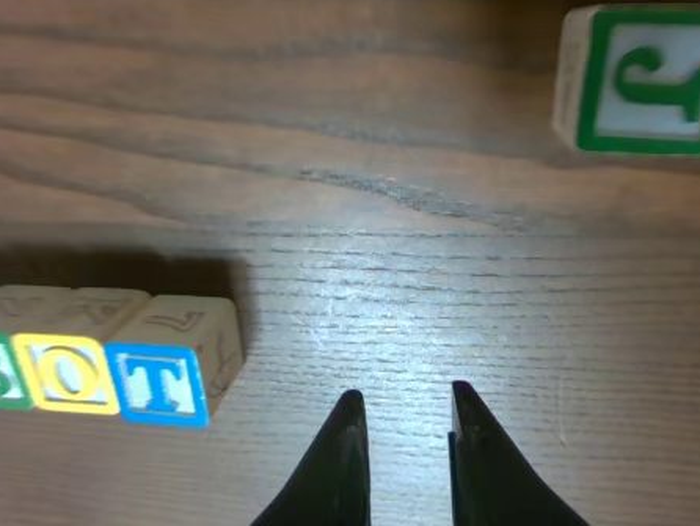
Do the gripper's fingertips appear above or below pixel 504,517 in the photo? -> above
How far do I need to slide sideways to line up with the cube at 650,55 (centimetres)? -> right 5.4
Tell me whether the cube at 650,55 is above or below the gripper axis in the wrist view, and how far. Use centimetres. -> up 6.2
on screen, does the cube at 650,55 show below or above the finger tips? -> above
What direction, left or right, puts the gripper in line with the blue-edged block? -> left
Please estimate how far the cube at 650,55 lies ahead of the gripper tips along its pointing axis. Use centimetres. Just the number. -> 4.0
